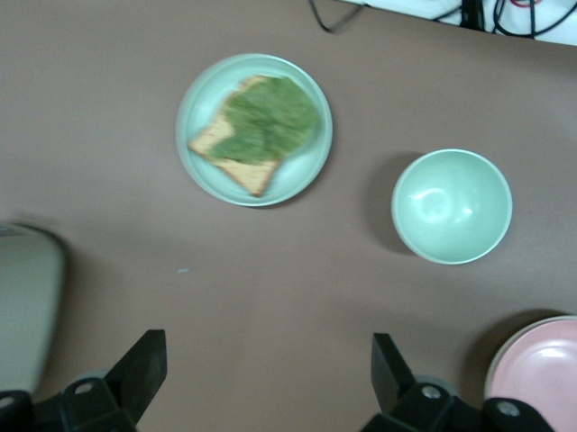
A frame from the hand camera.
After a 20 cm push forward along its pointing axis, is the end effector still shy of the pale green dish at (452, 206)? Yes.
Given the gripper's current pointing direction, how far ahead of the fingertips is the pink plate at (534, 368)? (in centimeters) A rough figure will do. 25 cm.
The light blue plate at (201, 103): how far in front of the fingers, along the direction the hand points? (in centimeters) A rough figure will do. 32 cm.
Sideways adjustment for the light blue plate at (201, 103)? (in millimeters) Left by 111 mm.
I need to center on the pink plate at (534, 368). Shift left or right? Right.
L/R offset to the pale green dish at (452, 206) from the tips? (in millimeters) Right by 215 mm.
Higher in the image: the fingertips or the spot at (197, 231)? The spot at (197, 231).
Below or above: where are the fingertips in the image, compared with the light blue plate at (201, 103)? Below.
